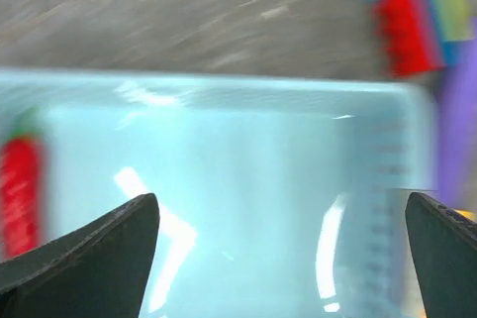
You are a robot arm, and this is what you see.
Prompt: What is the distance that the fingertips are from the basket @ <270, 158>? Tell me briefly.
Response: It's 186 mm.

